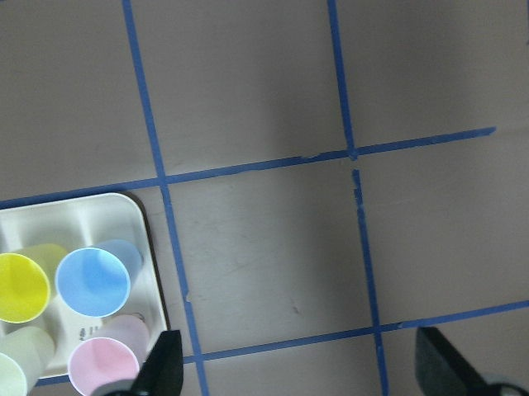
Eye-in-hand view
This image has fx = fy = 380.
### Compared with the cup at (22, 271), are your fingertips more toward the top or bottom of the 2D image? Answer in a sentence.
The fingertips are nearer the bottom of the 2D image than the cup at (22, 271).

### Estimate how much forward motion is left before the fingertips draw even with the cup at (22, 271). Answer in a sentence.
That'd be 11.4 inches.

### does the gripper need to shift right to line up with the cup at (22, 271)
no

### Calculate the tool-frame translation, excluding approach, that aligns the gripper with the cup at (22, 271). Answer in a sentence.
The gripper should go 12.1 inches to the left and 2.5 inches down.

